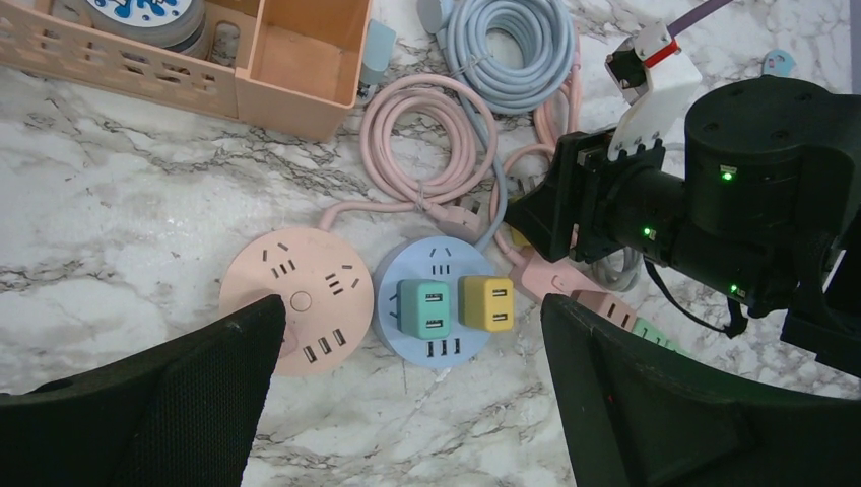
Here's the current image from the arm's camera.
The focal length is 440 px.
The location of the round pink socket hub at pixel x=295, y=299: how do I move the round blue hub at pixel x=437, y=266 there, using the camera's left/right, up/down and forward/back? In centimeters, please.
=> 10.1 centimeters left, then 2.2 centimeters down, then 4.1 centimeters back
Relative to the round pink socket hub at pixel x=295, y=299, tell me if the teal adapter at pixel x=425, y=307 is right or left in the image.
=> right
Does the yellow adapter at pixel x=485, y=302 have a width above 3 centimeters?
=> yes
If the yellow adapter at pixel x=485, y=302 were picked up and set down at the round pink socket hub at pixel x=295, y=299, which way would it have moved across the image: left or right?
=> left
